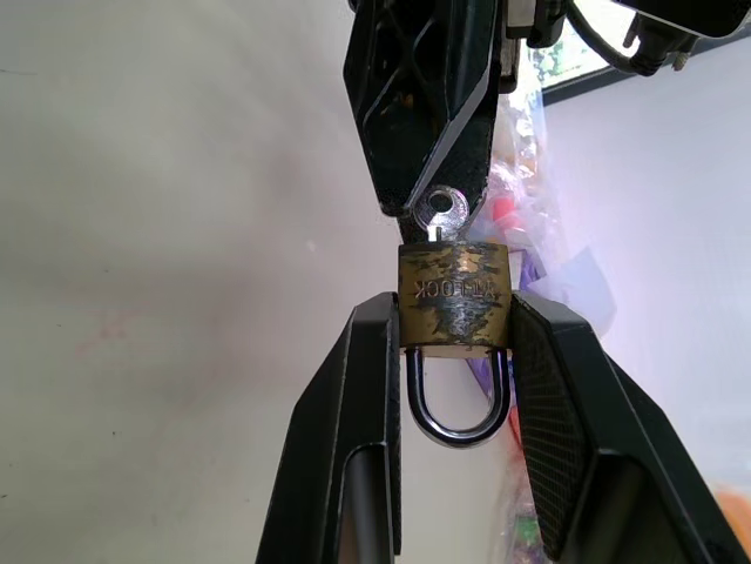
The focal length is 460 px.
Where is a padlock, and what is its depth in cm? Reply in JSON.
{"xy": [454, 282], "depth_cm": 9.6}
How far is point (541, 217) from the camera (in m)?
0.477
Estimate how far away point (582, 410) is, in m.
0.062
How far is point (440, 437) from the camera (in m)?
0.094
